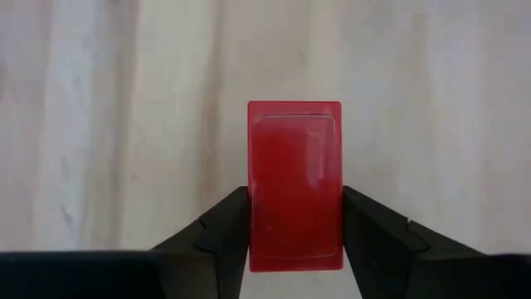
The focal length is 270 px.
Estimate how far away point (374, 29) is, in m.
0.141
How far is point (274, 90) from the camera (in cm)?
13.9
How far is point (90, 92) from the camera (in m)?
0.138
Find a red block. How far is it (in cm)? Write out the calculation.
Position in the image: (294, 128)
Endpoints: (295, 102), (295, 270)
Apparent size = 270 − 102 = 168 px
Real size ≈ 5.9 cm
Depth = focal length × real size ÷ apparent size = 270 × 5.9 ÷ 168 = 9.5 cm
